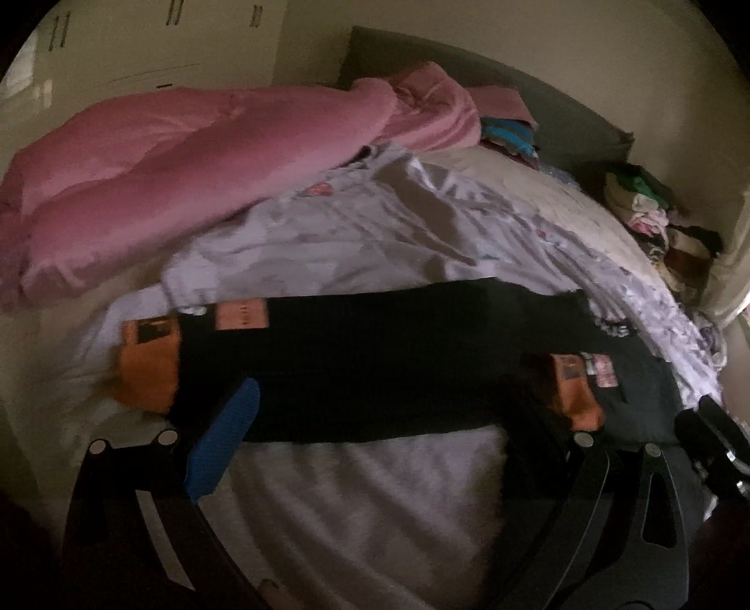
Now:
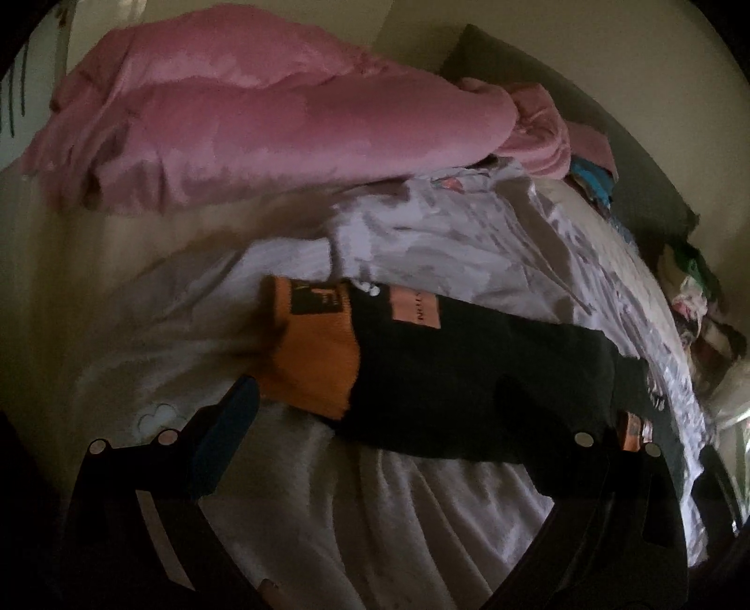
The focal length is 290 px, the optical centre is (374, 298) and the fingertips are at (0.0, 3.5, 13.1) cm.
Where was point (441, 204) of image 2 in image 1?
[289, 214]
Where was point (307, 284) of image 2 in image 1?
[147, 320]
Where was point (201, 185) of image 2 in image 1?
[86, 270]
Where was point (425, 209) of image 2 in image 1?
[268, 225]
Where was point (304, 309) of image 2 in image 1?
[146, 339]
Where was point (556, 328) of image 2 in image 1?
[417, 291]
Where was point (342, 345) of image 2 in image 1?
[168, 360]
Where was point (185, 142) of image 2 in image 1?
[66, 244]
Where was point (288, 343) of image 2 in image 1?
[132, 366]
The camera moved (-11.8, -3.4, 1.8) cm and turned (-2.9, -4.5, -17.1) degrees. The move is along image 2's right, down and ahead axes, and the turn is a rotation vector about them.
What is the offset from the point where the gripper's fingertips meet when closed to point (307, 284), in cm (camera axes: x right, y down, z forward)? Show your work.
Match in image 1: (147, 320)
Lens distortion: too large to triangulate
Depth by eye ≈ 16.9 cm
Right of the camera = (x - centre x) * depth / focal length = (307 - 374) * 16.9 / 290 = -3.9 cm
Down from the camera = (y - centre y) * depth / focal length = (284 - 298) * 16.9 / 290 = -0.8 cm
From the fingertips = (right, down, depth) - fingertips = (-3.9, -0.8, 16.9) - (0.0, 3.5, 13.1) = (-3.9, -4.3, 3.8) cm
Between the fingers? no
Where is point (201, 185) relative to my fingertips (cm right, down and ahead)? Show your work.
Match in image 1: (86, 270)
Lens distortion: too large to triangulate
Depth by eye ≈ 17.2 cm
Right of the camera ≈ -12.7 cm
Down from the camera ≈ -8.3 cm
From the fingertips = (right, down, depth) - fingertips = (-12.7, -8.3, 17.2) - (0.0, 3.5, 13.1) = (-12.7, -11.8, 4.1) cm
Between the fingers? no
